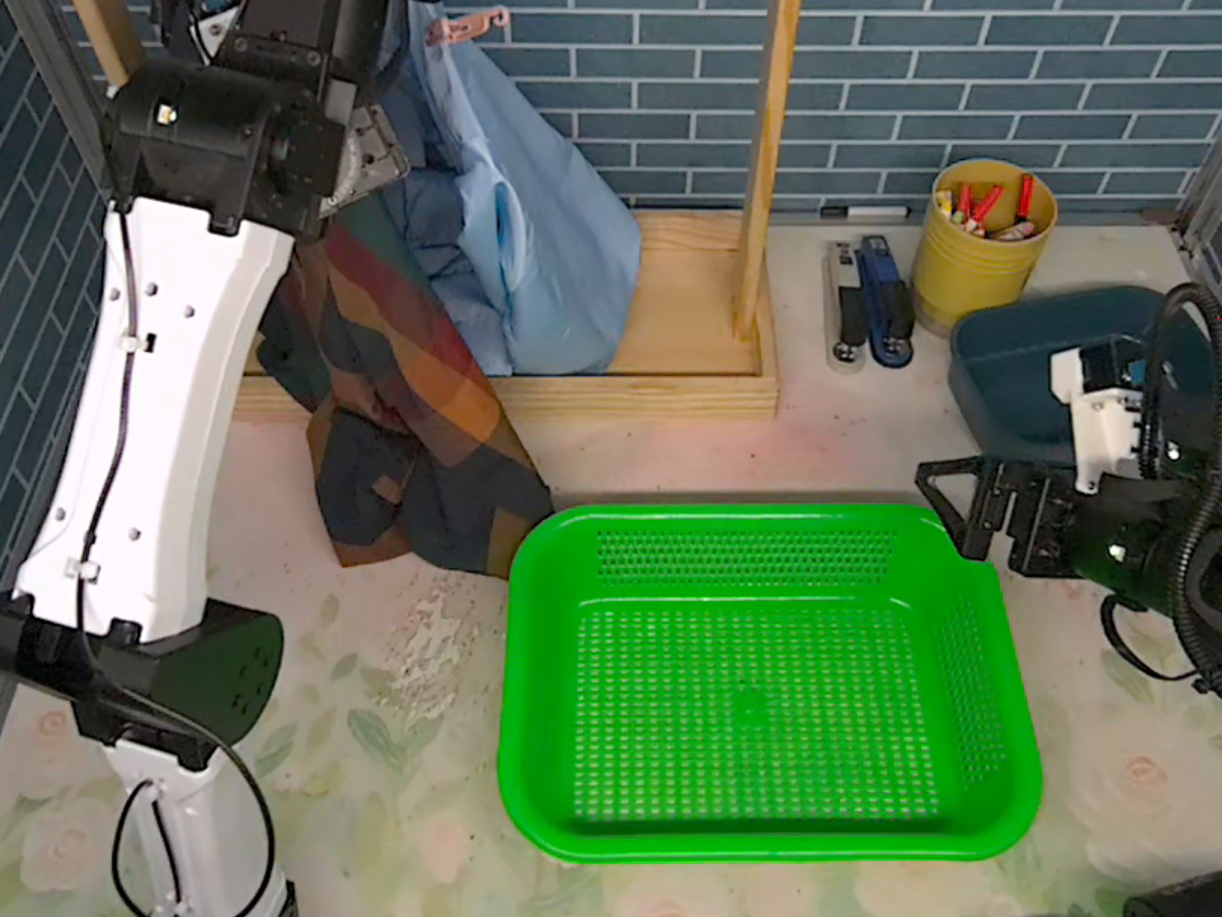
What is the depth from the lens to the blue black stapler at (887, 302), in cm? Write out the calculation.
Opposite edges: (877, 233), (897, 371)
Physical size ~ 14.9 cm
Apparent size = sqrt((897 - 877)**2 + (371 - 233)**2) = 139 px
Focal length ~ 1110 px
Distance = focal length * physical size / apparent size = 1110 * 14.9 / 139 = 119.0 cm
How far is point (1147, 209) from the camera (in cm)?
127.7
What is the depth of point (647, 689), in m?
0.899
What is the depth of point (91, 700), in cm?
51.5
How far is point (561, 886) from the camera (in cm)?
80.7
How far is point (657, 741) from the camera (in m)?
0.873
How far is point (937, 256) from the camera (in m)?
1.053
